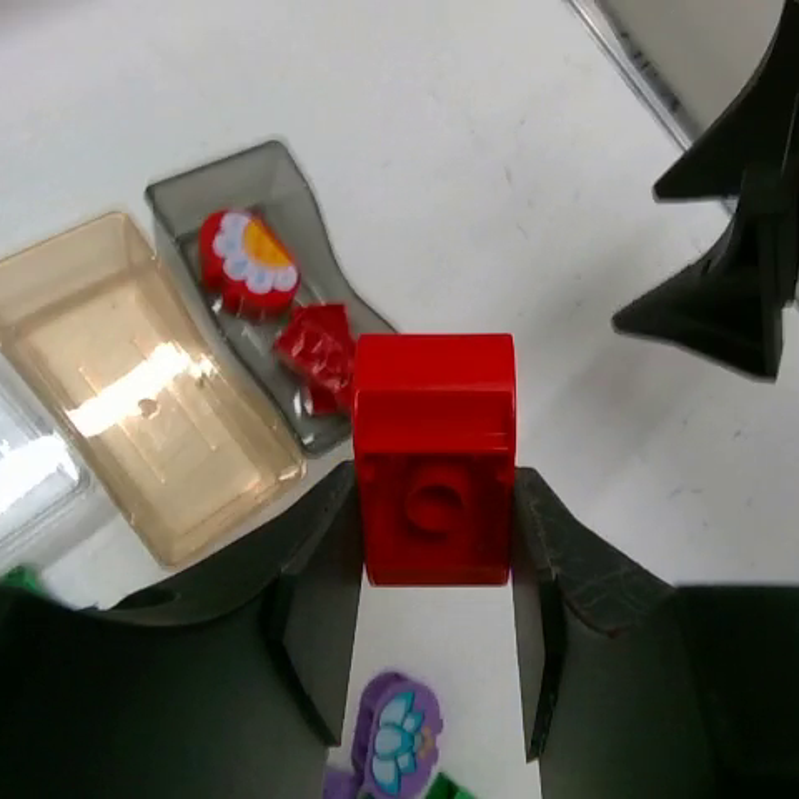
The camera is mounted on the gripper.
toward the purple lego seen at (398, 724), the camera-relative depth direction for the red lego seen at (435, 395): farther
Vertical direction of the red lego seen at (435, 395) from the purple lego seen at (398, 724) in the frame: up
